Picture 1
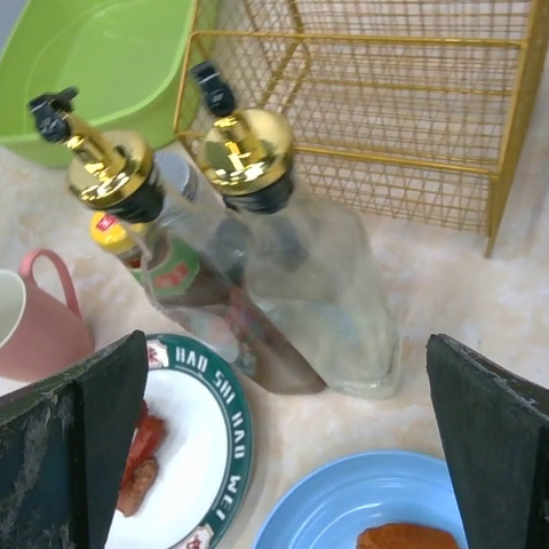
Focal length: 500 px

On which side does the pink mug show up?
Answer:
left
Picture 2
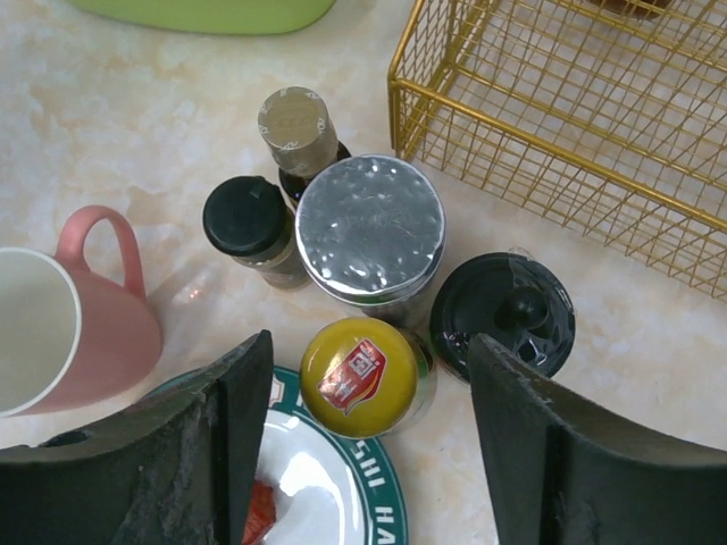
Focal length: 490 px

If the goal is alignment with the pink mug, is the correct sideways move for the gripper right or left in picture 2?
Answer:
left
